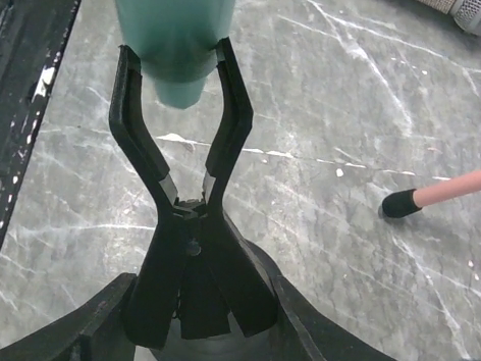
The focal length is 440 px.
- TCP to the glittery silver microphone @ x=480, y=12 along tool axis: 29.5 centimeters
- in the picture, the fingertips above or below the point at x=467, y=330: Above
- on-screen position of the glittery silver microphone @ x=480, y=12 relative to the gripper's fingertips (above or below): Above
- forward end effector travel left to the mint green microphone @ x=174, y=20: 1.8 centimeters
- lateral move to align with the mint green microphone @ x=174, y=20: Left by 0.5 centimeters
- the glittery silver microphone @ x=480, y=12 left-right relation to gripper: Right
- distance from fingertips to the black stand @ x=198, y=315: 2.4 centimeters
